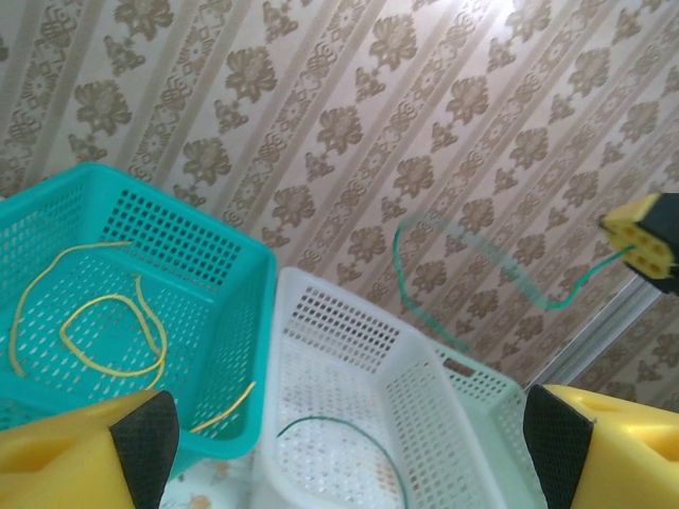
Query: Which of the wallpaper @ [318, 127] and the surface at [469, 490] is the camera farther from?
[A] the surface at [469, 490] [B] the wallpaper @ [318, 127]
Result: B
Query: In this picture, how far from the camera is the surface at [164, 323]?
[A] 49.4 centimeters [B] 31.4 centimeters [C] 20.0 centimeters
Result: A
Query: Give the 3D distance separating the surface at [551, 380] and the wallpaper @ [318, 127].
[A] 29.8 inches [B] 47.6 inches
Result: A
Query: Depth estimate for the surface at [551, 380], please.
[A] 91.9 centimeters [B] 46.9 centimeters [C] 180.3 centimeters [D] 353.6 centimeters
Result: A
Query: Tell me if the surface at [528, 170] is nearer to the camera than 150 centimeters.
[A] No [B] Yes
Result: B
